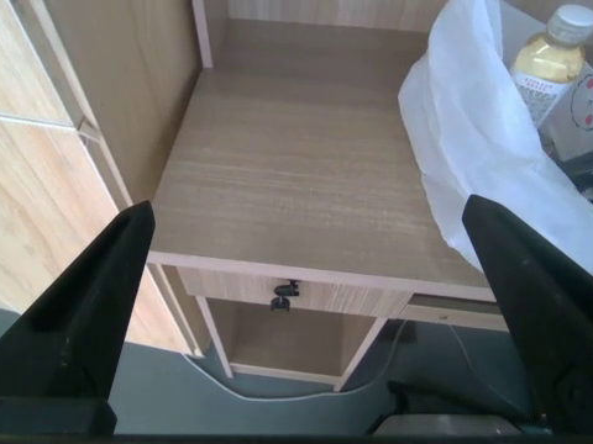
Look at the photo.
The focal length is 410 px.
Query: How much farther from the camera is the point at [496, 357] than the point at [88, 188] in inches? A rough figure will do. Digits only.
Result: 26
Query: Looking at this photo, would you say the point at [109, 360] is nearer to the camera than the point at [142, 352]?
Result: yes
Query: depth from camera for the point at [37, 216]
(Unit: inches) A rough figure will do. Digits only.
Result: 21
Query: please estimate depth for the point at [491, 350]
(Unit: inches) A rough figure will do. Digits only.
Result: 45
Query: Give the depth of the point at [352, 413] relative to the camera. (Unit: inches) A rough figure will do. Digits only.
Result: 40
